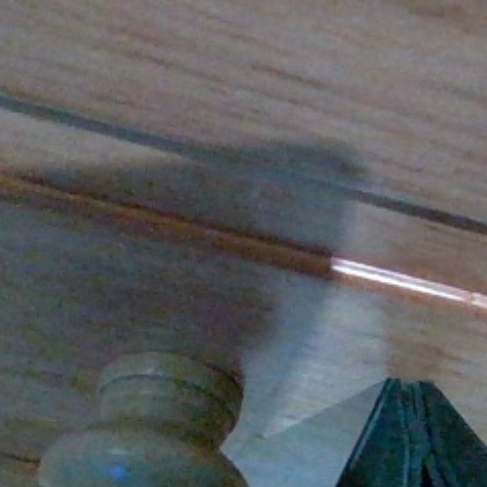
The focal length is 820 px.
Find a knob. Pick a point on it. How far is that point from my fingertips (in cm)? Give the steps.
Where the fingertips would meet: at (402, 409), depth ≈ 10.0 cm
Knob: at (144, 483), depth ≈ 8.8 cm
Ahead = object depth - fingertip depth = 8.8 - 10.0 = -1.2 cm
Right of the fingertips ≈ -2.9 cm
Down from the fingertips ≈ 0.5 cm
Total distance = √(ahead² + right² + down²) = √((-1.2)² + (-2.9)² + 0.5²) = 3.2 cm
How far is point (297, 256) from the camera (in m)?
0.083
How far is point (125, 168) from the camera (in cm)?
7.4
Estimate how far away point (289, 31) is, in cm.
6.3
